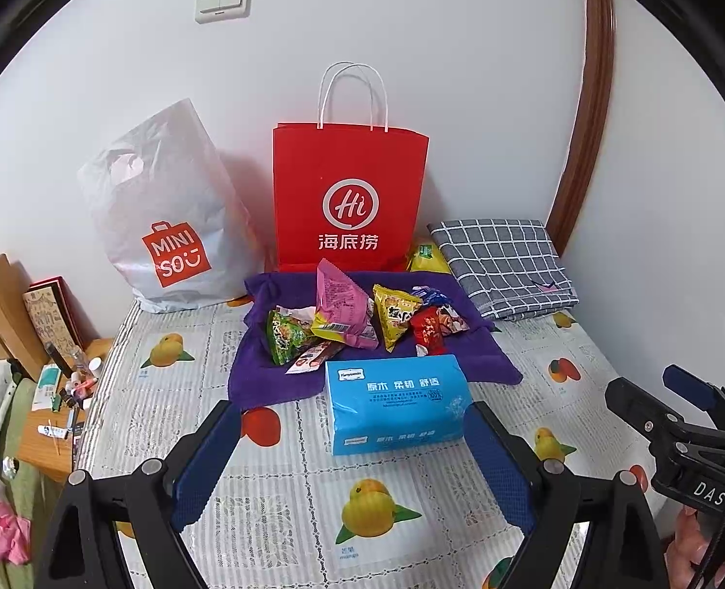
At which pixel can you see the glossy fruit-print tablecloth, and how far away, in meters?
(279, 509), 0.224 meters

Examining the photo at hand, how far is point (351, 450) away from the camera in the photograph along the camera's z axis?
277mm

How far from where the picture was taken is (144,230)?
0.336 m

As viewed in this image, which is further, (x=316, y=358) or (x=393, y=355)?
(x=393, y=355)

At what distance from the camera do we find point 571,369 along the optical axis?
0.418 meters

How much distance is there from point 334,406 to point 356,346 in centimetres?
12.7

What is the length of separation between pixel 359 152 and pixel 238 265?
0.245 m

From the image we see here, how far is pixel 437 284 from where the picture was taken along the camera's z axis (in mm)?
523

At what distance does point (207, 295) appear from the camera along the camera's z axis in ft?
1.440

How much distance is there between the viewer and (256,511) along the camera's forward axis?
21.8cm

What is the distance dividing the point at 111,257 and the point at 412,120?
0.561 m

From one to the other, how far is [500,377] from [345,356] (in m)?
0.220

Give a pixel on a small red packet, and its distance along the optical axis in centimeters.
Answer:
(425,332), 39.8 centimeters

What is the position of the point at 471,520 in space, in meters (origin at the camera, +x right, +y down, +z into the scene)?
(0.115, 0.225, 0.225)

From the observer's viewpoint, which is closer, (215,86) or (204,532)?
(204,532)

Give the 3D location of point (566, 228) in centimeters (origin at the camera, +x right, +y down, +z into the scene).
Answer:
(54.4, -18.8, 65.2)

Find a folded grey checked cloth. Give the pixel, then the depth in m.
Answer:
[503, 261], 0.582 m

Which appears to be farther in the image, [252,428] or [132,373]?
[132,373]

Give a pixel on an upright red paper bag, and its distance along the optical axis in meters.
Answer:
(350, 203), 0.437 meters

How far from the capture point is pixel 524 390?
37.8 cm

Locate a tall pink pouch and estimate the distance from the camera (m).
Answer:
(340, 305), 0.366 m

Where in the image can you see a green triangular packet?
(282,336)

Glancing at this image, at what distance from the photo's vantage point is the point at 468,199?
0.606 m
